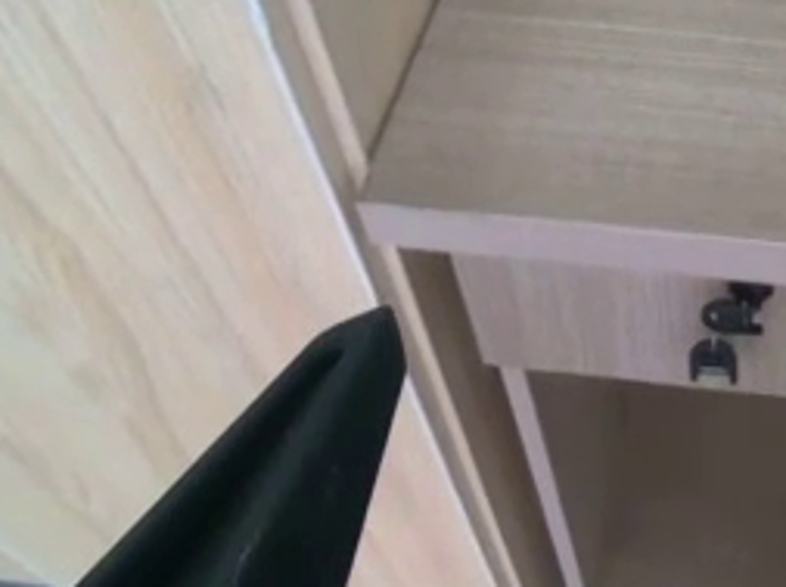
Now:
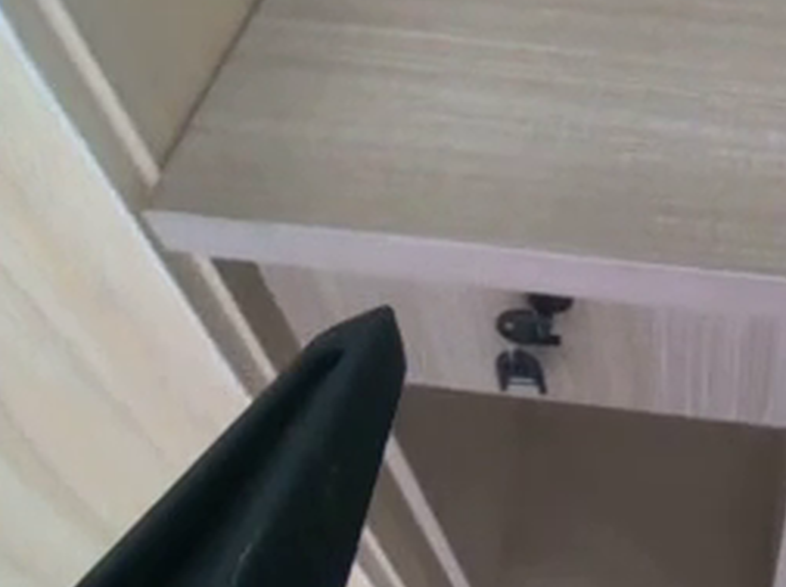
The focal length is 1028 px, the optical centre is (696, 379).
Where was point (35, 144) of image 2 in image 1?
[259, 137]
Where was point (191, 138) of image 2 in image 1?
[393, 129]
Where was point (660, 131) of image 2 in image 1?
out of view
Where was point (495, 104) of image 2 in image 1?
[692, 94]
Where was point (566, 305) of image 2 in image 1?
[768, 294]
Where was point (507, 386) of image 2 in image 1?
[697, 376]
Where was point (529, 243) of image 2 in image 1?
[750, 232]
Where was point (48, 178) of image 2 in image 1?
[264, 171]
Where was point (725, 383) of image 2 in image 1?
out of view
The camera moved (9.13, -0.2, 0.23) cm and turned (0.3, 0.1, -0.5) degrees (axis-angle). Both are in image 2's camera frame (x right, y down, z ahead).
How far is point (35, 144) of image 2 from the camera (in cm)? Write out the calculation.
Same point in image 1: (259, 137)
Lens distortion: small
Corrected for the turn = (259, 137) rotated by (-0.3, -0.1, 0.5) degrees = (260, 139)
Parallax in x = 260 - 35 = 225 px
Pixels from centre = 260 - 696 = -436 px
Depth = (focal length * move right - pixels from centre * move ahead) / parallax = (1028 * 9.13 - (-436) * 0.23) / 225 = (9385.64 - (-100.28)) / 225 = 9485.92 / 225 = 42.2 cm
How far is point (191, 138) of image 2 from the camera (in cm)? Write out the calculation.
Same point in image 1: (393, 129)
Lens distortion: small
Corrected for the turn = (393, 129) rotated by (-0.3, -0.1, 0.5) degrees = (394, 132)
Parallax in x = 394 - 191 = 203 px
Pixels from centre = 394 - 696 = -302 px
Depth = (focal length * move right - pixels from centre * move ahead) / parallax = (1028 * 9.13 - (-302) * 0.23) / 203 = (9385.64 - (-69.46)) / 203 = 9455.1 / 203 = 46.6 cm
